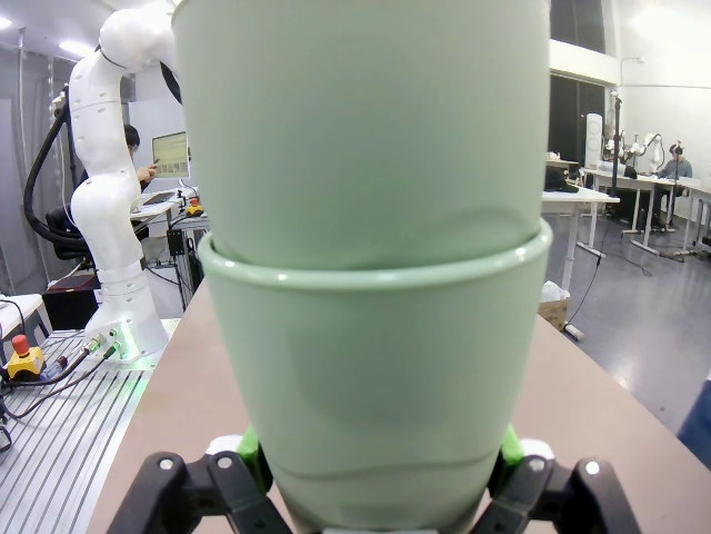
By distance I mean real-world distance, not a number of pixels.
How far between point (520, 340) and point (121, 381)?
2.757 feet

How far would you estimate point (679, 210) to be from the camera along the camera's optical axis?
4.11m

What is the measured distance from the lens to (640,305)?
2.53m

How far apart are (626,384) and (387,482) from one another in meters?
2.23

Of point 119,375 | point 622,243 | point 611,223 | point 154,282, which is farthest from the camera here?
point 611,223

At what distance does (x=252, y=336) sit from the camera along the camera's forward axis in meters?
0.07

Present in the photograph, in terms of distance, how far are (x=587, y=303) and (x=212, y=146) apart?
3134mm

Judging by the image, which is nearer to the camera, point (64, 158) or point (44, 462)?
point (44, 462)

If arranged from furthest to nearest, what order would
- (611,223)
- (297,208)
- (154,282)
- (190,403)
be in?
(611,223)
(154,282)
(190,403)
(297,208)

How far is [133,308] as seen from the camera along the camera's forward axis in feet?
2.49

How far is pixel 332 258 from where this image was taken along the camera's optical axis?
0.06 metres

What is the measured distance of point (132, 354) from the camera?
29.94 inches

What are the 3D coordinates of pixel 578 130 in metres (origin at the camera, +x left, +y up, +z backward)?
(-3.669, 2.476, -5.553)

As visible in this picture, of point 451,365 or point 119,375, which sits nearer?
point 451,365

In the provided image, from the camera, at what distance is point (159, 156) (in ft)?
9.23

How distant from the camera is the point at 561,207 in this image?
70.29 inches

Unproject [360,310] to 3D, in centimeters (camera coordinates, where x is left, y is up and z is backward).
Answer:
(-0.1, -0.5, -6.3)

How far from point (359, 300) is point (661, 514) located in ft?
1.26

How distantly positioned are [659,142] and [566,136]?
1.98m

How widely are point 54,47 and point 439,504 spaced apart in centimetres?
531.0

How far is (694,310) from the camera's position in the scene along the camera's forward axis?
2.35 metres

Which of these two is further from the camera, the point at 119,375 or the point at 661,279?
the point at 661,279

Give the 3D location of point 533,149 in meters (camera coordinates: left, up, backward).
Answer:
(-0.031, 0.023, -0.063)
